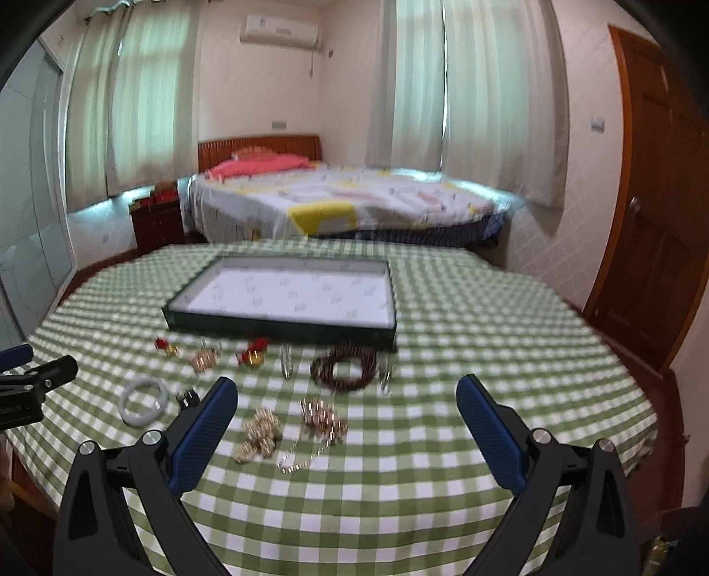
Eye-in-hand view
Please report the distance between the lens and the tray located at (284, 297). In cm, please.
42.7 centimetres
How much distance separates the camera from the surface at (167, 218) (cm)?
181.5 centimetres
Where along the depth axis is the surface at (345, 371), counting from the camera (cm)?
29.6 centimetres
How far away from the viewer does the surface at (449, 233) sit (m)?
1.152 metres
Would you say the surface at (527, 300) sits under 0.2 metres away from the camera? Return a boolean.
False
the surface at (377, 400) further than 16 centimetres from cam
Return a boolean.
True
